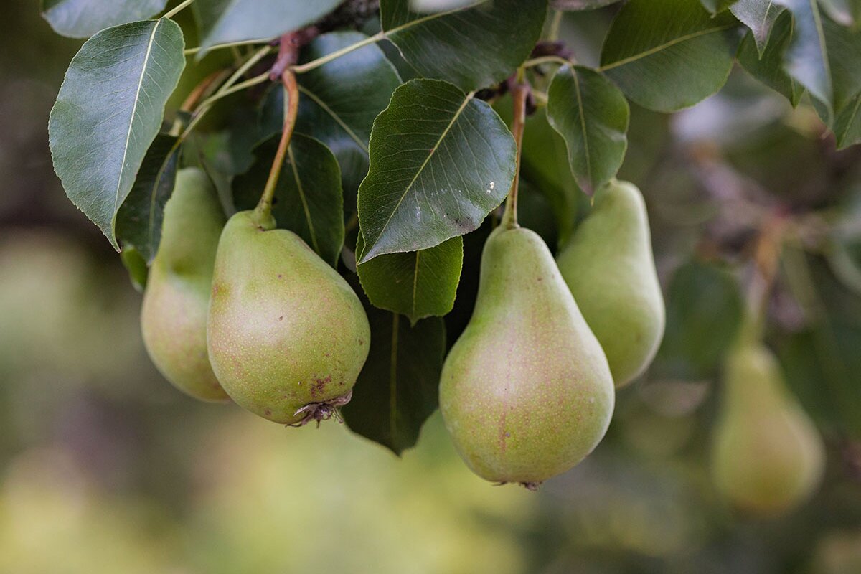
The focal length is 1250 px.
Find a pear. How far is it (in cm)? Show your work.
Location: (524, 371)
Edge pixels: (519, 229), (529, 487)
Apparent span = sqrt((529 - 519)^2 + (487 - 229)^2) = 258 px
Actual span: about 9.3 cm
Distance from the camera = focal length * actual span / apparent span = 1250 * 9.3 / 258 = 45.1 cm
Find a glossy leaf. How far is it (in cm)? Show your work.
Location: (112, 113)
Edge pixels: (81, 209), (145, 21)
Apparent span = sqrt((145 - 81)^2 + (209 - 21)^2) = 199 px
Actual span: about 6.6 cm
Distance from the camera = focal length * actual span / apparent span = 1250 * 6.6 / 199 = 41.5 cm
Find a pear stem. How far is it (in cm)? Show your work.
Location: (288, 125)
Edge pixels: (266, 221), (295, 35)
Apparent span = sqrt((295 - 266)^2 + (221 - 35)^2) = 188 px
Actual span: about 6.9 cm
Distance from the camera = focal length * actual span / apparent span = 1250 * 6.9 / 188 = 45.9 cm
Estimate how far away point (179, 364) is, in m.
0.491
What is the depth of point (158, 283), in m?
0.506
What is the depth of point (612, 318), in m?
0.495
